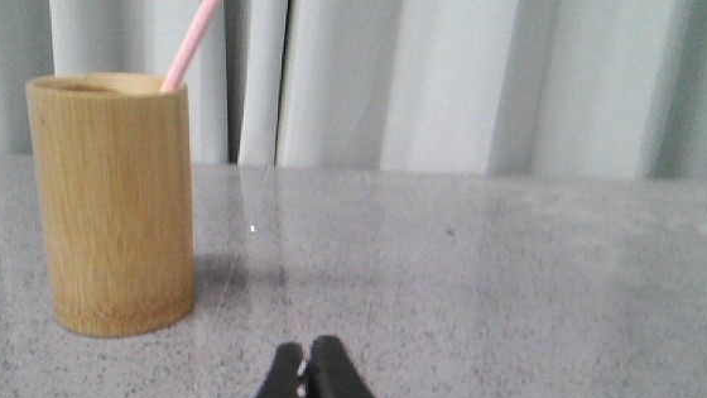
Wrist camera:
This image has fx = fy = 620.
- Tell me how wide the bamboo cylinder is. Report lengths in centimeters. No need to be exact. Leave out the unit.
= 8
- how far the pale pink chopstick at (206, 10) from the bamboo cylinder at (116, 201)
Report lengths in centimeters. No need to be exact. Leave out the unit.
= 10
- Measure longest side of the bamboo cylinder. Report lengths in centimeters. No need to be exact. Leave out the unit.
= 15
